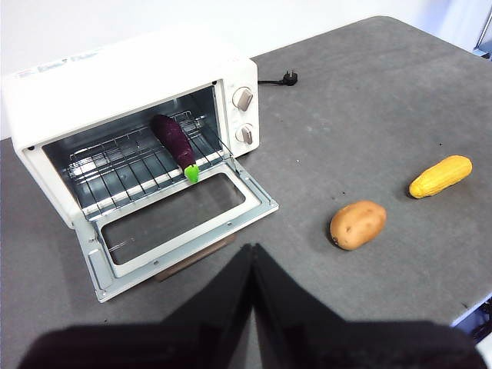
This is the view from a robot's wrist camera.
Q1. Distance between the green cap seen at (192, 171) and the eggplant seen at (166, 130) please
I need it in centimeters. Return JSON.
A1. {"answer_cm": 9.4}

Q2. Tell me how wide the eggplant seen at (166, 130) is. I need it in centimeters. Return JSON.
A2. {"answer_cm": 3.7}

